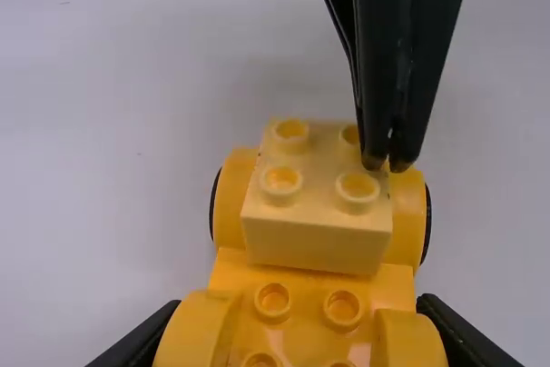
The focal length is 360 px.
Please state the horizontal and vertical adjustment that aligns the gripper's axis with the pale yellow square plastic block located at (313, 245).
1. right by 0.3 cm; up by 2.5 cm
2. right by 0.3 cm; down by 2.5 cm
1. right by 0.3 cm; up by 2.5 cm
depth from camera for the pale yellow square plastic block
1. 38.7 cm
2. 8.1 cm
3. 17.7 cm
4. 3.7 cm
2. 8.1 cm
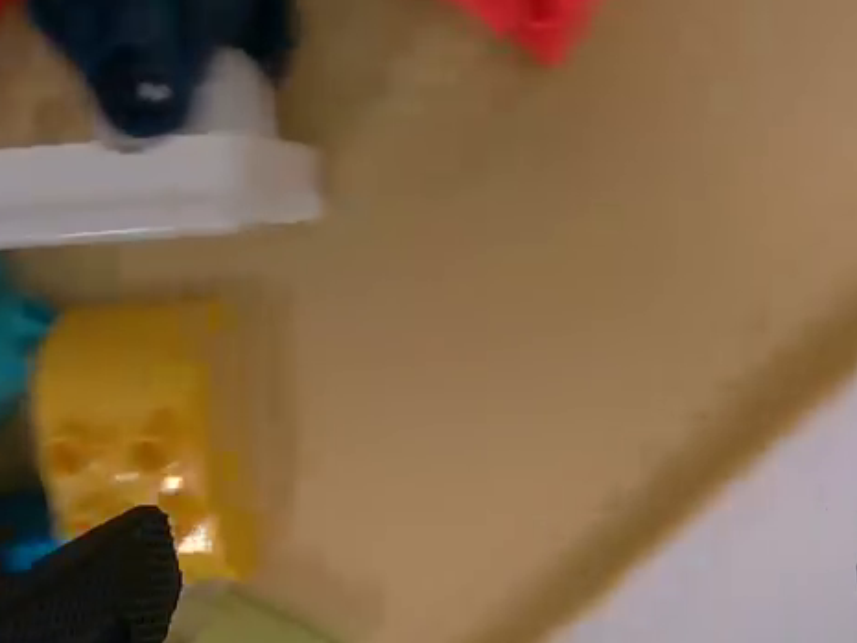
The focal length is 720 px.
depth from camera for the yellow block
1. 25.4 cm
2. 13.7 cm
2. 13.7 cm
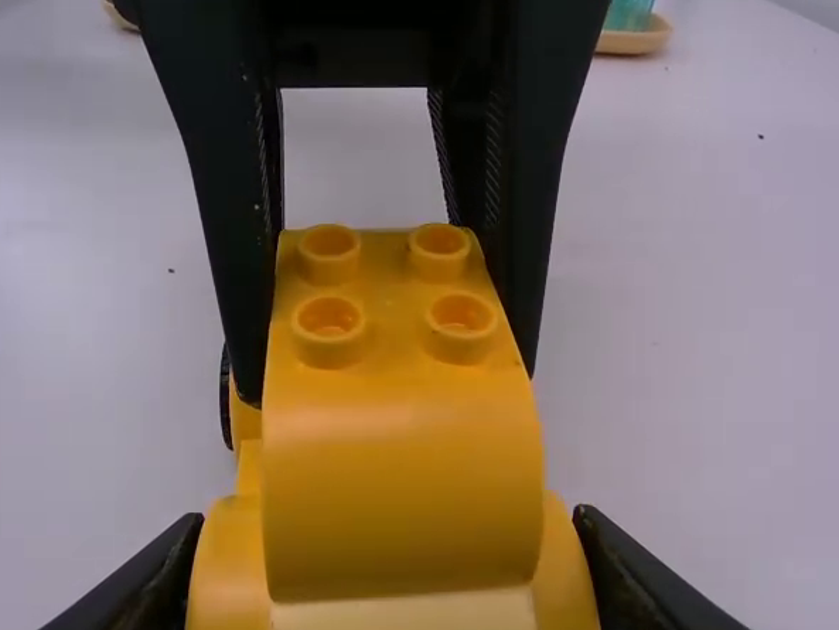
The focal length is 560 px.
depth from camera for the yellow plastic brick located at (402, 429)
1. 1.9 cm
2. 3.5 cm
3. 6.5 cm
3. 6.5 cm
